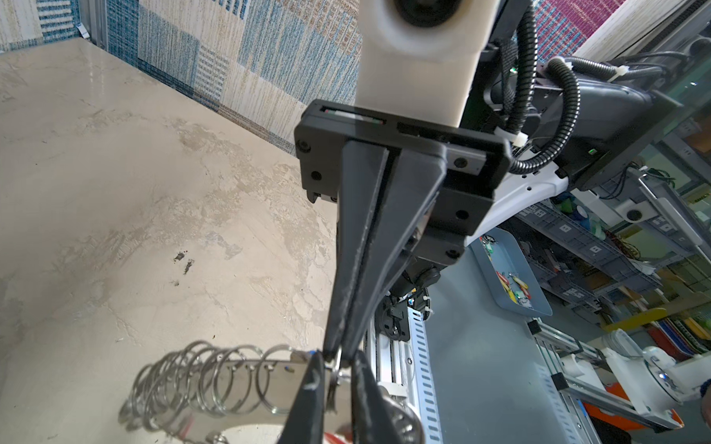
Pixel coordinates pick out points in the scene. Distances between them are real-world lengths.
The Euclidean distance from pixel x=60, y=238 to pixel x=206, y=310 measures 18.7 centimetres.
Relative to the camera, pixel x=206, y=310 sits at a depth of 33.9 centimetres.
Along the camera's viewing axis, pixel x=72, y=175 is 33.9 centimetres out.
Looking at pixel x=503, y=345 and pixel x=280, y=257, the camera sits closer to pixel x=280, y=257.
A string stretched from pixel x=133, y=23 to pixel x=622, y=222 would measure 120.3 centimetres.
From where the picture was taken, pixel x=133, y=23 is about 53.3 centimetres away.
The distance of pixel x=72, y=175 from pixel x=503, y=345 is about 86.6 centimetres.
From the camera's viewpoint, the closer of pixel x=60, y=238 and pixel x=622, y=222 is pixel x=60, y=238.
